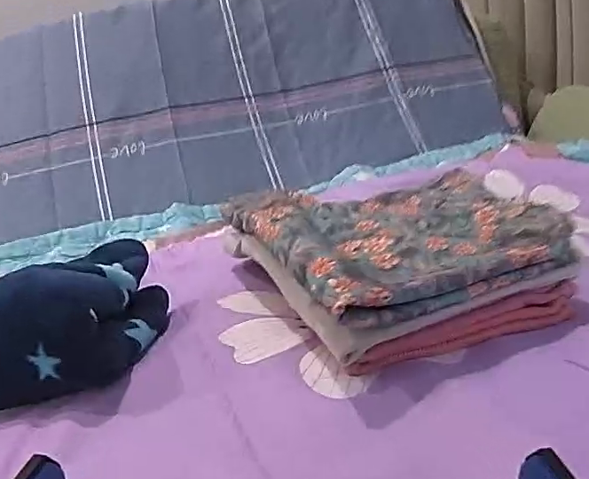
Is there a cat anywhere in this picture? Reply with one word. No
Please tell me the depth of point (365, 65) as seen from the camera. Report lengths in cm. 112.5
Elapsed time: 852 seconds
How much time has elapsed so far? 852 seconds
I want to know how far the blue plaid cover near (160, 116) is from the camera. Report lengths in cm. 97.8
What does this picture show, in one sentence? It shows folded cloth items and a dark star-patterned fabric item lying on a purple floral sheet, with the tips of a gripper at the bottom edge.
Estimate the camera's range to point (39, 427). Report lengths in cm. 32.5
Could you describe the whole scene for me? A neat stack of folded fabric items, with a floral one on top, rests on a purple sheet with a pale flower print. To the left is a dark navy fabric item with light blue stars. Behind them is a blue-grey fabric surface with stripes and the word "love" printed on it.
